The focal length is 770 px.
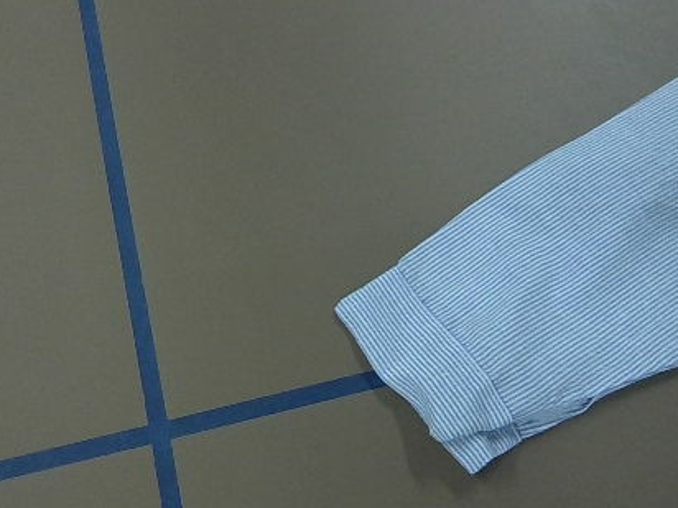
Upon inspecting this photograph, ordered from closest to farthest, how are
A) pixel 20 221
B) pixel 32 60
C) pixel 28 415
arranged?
1. pixel 28 415
2. pixel 20 221
3. pixel 32 60

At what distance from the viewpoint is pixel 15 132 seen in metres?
0.453

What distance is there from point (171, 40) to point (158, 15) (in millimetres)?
21

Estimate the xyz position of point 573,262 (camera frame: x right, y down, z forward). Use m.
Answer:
(0.132, 0.005, 0.436)

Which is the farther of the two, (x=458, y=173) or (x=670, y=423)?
(x=458, y=173)

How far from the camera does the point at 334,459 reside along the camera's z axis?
396mm

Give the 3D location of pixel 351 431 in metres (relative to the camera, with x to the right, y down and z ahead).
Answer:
(0.006, 0.093, 0.401)

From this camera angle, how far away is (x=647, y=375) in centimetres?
41.2

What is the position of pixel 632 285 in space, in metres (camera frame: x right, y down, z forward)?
(0.165, 0.018, 0.436)

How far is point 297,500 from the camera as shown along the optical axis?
388 millimetres

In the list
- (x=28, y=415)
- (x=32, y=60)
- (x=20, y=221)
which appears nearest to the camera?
(x=28, y=415)

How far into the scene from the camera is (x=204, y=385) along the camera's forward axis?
0.405 meters

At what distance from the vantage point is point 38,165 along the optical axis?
446 mm

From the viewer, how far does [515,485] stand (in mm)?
396

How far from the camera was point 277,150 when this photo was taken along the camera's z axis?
45.6 cm

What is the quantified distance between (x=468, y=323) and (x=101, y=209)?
0.712ft

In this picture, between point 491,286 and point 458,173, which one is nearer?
point 491,286

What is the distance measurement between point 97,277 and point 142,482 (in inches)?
4.52

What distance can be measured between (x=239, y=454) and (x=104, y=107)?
0.732ft

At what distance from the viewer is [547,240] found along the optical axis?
44.2 cm

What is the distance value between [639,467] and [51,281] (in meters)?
0.329

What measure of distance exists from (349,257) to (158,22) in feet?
0.652

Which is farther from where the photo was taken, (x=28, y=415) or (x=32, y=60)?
(x=32, y=60)
